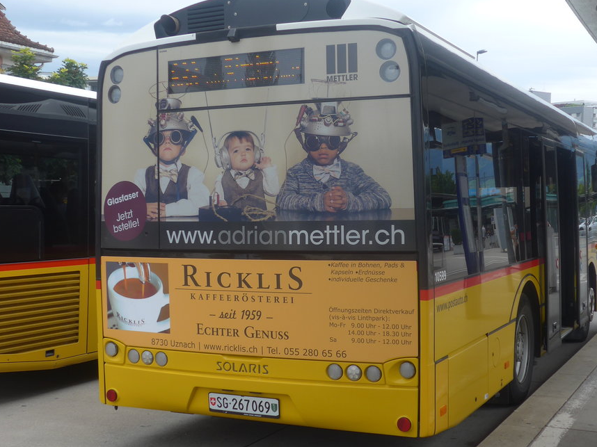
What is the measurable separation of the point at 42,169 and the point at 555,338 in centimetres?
551

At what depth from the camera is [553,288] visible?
27.9ft

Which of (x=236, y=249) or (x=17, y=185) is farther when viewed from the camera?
(x=17, y=185)

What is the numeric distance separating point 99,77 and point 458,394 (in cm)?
341

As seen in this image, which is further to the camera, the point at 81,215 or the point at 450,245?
the point at 81,215

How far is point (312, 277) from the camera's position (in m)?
5.20

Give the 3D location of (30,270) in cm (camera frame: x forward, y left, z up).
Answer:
(771, 248, -43)

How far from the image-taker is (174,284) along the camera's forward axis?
223 inches

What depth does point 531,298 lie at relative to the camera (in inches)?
301

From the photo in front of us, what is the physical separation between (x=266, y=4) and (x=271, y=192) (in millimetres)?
1266

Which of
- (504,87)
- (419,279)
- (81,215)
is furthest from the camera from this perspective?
(81,215)

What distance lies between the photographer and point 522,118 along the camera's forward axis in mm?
7332

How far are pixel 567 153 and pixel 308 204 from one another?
5.24 metres

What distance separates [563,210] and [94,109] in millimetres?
5332

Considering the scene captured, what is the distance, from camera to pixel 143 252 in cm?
581

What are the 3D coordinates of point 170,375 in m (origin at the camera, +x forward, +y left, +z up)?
(5.67, 0.88, -1.04)

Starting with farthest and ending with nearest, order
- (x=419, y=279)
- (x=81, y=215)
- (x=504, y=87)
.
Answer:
(x=81, y=215), (x=504, y=87), (x=419, y=279)

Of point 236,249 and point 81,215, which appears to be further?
point 81,215

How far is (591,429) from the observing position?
19.3 feet

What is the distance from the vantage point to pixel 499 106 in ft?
21.6

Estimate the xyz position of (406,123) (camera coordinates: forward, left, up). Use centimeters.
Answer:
(491, -66, 61)

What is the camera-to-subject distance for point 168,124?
18.6ft

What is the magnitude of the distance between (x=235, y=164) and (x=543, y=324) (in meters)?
4.19
